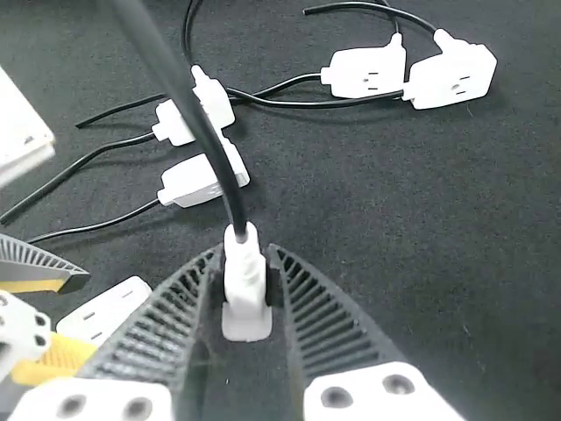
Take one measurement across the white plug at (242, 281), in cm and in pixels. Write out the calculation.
True size ≈ 1.3 cm
Edge pixels: (223, 281), (266, 281)
Size in the image = 266 − 223 = 43 px
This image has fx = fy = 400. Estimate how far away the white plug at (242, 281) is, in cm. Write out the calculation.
Distance from the camera = focal length × true size ÷ size in the image = 400 × 1.3 ÷ 43 = 12.1 cm
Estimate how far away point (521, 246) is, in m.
0.209
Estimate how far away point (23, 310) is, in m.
0.151
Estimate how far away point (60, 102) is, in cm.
33.6
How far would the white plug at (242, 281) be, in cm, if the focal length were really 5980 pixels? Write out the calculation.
Distance from the camera = focal length × true size ÷ size in the image = 5980 × 1.3 ÷ 43 = 180.8 cm
